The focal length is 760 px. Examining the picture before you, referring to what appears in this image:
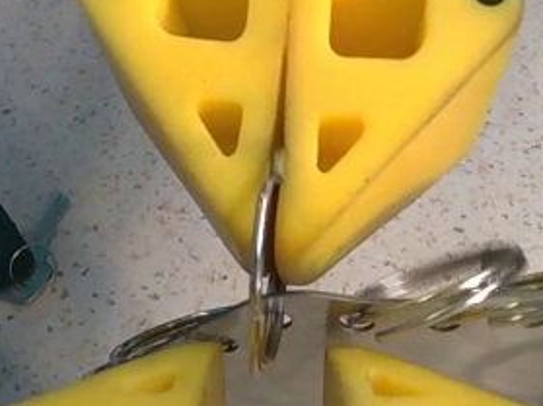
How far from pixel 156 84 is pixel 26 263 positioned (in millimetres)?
234

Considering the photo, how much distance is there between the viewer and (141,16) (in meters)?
0.081

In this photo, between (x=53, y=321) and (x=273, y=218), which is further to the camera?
(x=53, y=321)

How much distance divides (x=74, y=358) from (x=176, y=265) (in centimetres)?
5.1

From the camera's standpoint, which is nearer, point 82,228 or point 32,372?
point 32,372

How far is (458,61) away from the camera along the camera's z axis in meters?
0.078

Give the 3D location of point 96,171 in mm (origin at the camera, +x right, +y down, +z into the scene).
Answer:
(-76, -14, 331)

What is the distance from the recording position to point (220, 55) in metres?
0.080

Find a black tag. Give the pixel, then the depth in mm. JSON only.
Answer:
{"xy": [0, 245], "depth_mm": 301}

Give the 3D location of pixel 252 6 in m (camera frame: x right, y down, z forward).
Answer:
(-0.002, -0.021, 0.080)

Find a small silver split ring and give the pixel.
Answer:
(263, 249)

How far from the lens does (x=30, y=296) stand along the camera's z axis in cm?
29.0

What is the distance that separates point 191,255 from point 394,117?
23.1 cm

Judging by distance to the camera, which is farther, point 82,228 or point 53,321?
point 82,228

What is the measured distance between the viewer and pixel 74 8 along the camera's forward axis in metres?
0.405

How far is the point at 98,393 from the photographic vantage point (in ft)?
0.261

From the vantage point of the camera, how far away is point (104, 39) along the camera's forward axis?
82 mm

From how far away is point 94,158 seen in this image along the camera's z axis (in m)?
0.336

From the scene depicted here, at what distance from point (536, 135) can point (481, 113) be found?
10.53 inches
